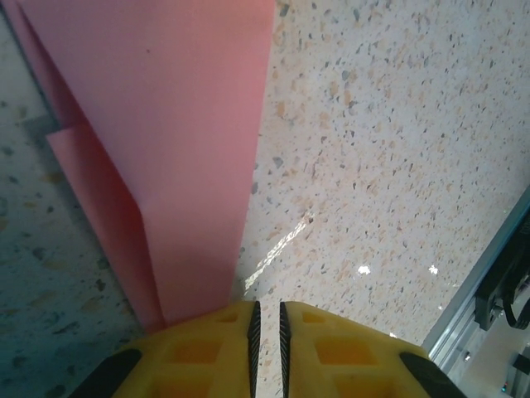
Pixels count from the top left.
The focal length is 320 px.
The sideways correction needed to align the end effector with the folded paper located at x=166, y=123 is 2.0 cm left.
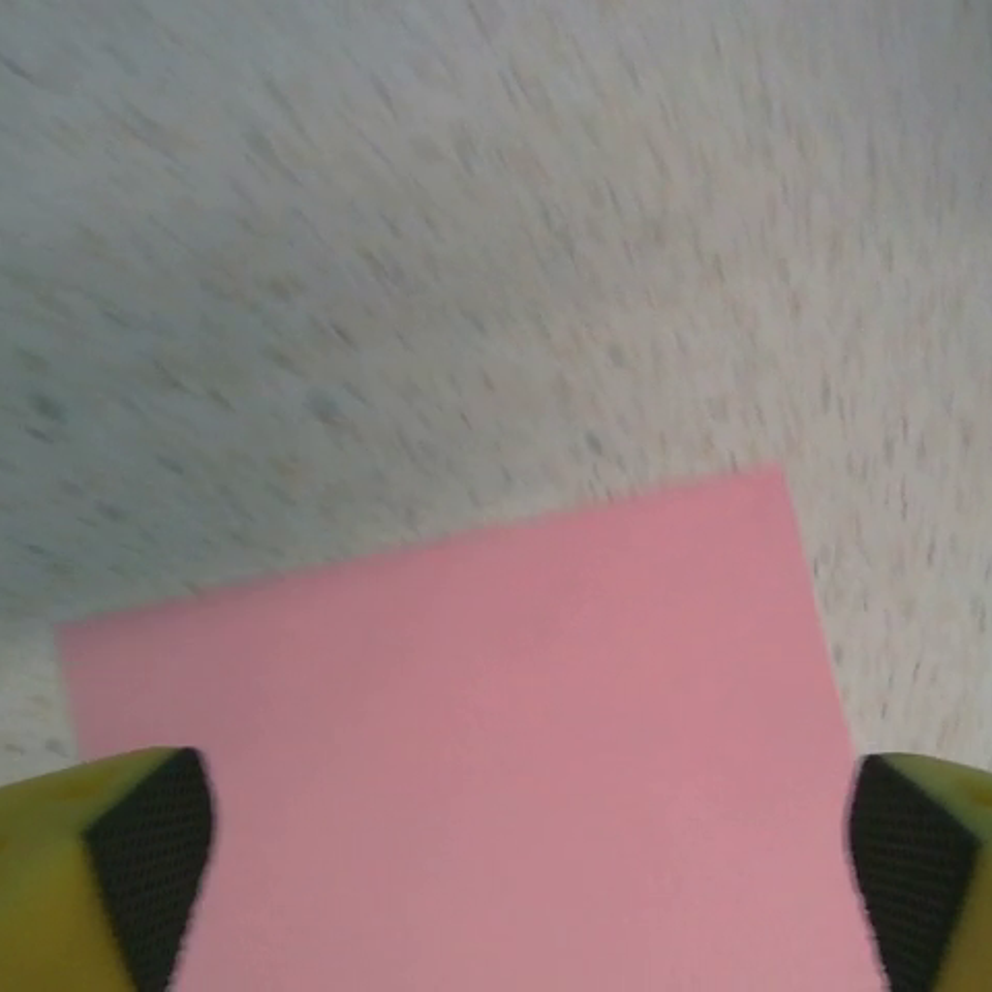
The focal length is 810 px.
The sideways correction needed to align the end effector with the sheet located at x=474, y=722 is 1.4 cm left.
